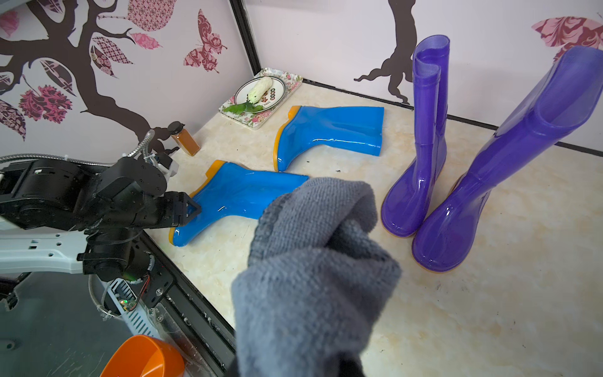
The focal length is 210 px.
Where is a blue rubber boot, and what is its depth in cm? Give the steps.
Location: (348, 128)
Endpoints: (276, 138), (381, 139)
Apparent size = sqrt((381 - 276)**2 + (139 - 138)**2) = 105 px
True size ~ 28.1 cm
Depth = focal length * true size / apparent size = 210 * 28.1 / 105 = 56.2 cm
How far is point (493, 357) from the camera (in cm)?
33.0
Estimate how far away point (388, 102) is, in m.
0.70
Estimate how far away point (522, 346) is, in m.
0.33
